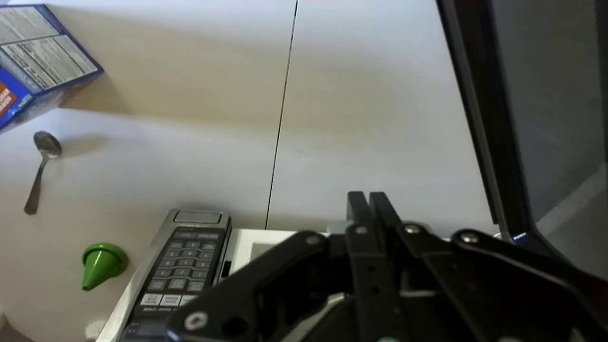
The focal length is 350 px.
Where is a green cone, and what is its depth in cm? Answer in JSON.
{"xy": [104, 263], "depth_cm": 56.7}
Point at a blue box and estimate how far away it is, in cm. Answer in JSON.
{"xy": [47, 61], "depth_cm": 36.9}
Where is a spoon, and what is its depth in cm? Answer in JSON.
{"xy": [47, 145], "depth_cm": 49.3}
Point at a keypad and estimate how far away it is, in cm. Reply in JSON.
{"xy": [183, 265], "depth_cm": 41.8}
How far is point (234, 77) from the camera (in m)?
0.46
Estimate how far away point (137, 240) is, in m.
0.58
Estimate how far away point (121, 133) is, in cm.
49.5
